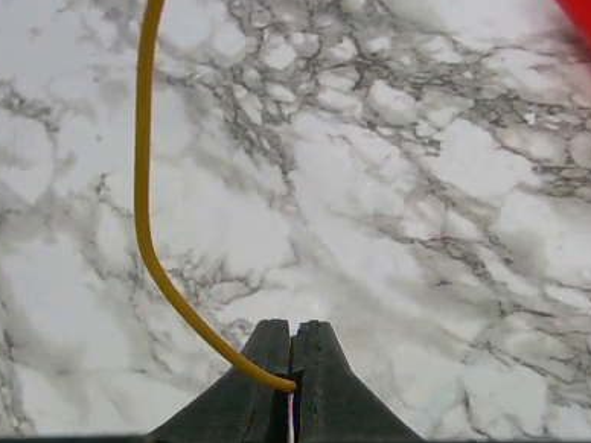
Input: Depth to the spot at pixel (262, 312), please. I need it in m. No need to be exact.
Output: 0.34
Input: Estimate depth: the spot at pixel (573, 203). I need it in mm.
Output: 318
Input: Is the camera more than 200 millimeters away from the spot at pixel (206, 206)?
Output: yes
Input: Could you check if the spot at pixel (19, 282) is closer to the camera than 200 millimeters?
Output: no
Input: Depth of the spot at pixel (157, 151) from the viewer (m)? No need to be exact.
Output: 0.41
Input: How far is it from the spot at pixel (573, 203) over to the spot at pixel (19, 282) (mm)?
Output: 346
